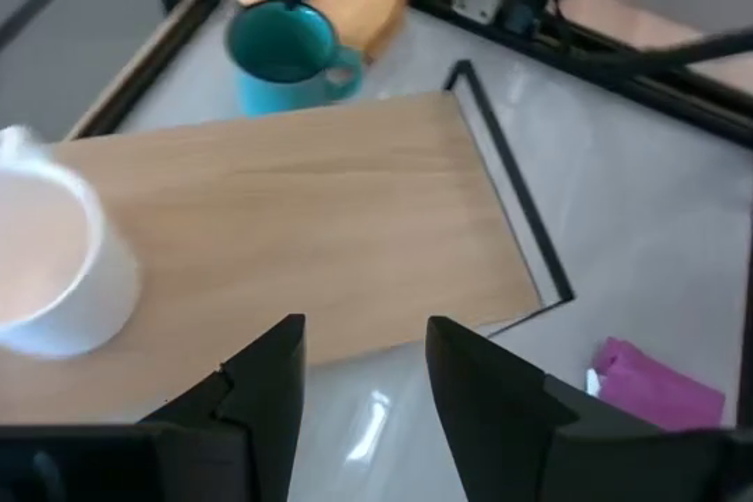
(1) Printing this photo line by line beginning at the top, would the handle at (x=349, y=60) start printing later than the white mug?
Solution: No.
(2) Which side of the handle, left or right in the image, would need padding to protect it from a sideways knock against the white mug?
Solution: Left.
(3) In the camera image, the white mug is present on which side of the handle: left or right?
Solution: Left.
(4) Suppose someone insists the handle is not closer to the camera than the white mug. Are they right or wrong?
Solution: Right.
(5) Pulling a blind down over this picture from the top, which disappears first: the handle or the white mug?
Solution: The handle.
